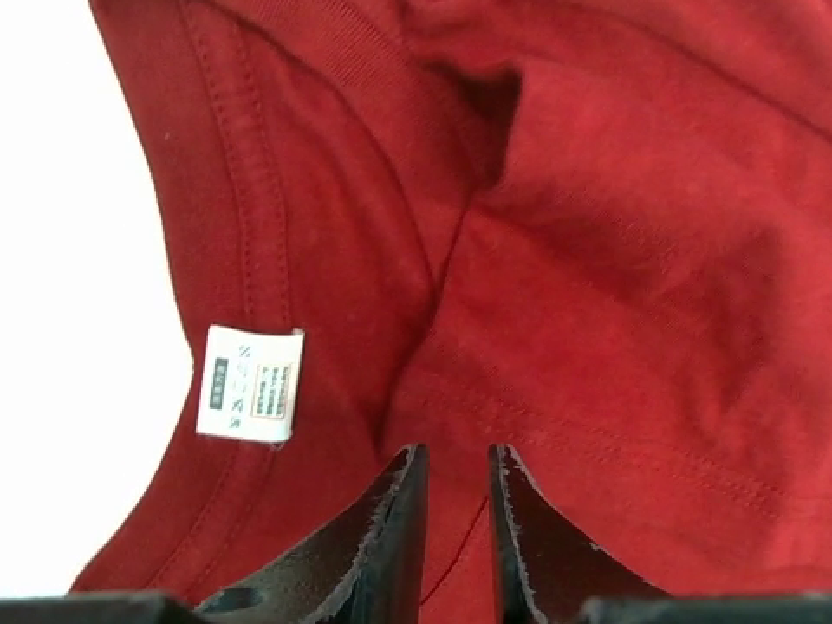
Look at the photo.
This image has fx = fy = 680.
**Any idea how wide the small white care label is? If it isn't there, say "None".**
Approx. 2.1 cm.

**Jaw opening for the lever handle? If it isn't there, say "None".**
None

